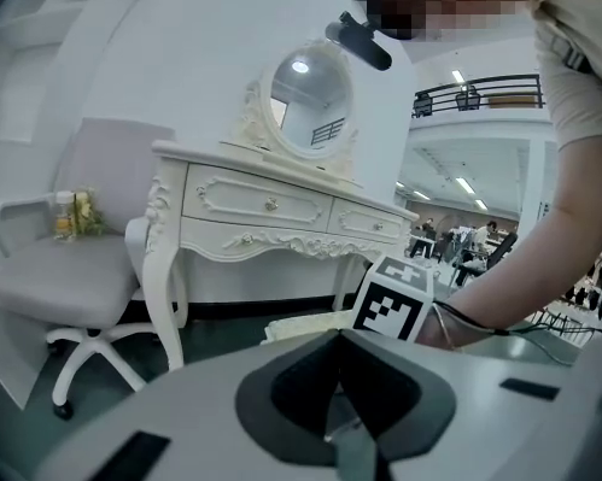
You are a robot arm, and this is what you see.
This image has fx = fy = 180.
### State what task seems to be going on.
Possibly recording a hand-held gripper demonstration near a dressing table

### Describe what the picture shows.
A wrist or gripper camera looks out over dark gripper jaws at an ornate white dressing table with an oval mirror, beside a grey office chair holding a bottle and flowers, while a person's arm reaches in on the right near a cube with black-and-white markers.

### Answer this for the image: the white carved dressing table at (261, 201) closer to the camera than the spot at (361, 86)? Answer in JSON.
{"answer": true}

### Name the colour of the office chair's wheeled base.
White

